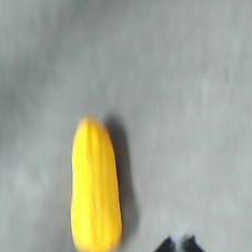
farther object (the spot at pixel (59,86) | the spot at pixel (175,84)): The spot at pixel (59,86).
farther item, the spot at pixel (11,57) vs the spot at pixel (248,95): The spot at pixel (11,57).
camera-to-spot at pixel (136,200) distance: 18in.
